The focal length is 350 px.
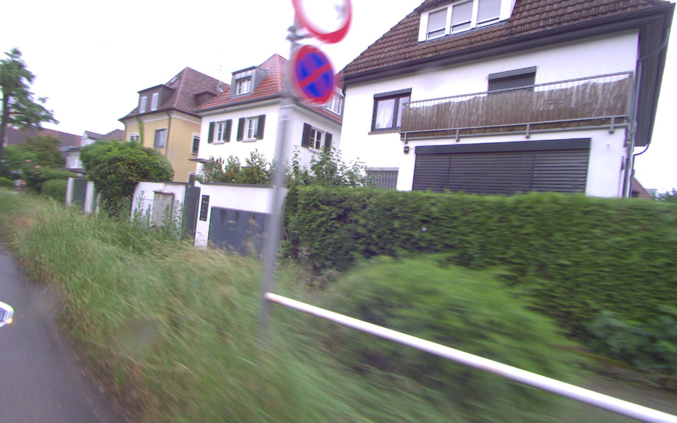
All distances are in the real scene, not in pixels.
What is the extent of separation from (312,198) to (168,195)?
257 inches

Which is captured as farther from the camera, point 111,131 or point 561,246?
point 111,131

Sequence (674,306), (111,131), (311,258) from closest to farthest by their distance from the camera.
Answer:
(674,306), (311,258), (111,131)

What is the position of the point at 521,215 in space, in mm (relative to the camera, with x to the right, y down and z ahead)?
(2466, -70, 4735)

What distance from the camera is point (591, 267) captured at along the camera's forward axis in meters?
4.22

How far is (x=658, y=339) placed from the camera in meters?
3.89

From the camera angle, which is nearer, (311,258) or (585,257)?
(585,257)

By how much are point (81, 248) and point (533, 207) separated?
19.8 ft

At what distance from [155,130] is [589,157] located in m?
29.9

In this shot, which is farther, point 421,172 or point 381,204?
point 421,172

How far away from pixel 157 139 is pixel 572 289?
31.1m

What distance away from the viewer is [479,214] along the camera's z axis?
5039 millimetres

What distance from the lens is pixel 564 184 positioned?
816 cm

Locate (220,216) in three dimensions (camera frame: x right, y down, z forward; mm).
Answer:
(-3274, -115, 9494)

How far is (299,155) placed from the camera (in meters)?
19.9

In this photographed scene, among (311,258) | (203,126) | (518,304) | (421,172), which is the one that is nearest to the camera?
(518,304)

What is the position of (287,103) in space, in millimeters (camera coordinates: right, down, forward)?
(-351, -762, 2348)

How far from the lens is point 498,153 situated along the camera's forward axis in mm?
9202

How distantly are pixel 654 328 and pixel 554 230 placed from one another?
55.3 inches

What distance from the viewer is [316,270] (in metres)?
7.28

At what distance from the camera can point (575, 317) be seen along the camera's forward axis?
4.33 m

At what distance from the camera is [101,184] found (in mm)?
15015

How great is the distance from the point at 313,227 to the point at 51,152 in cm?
7024
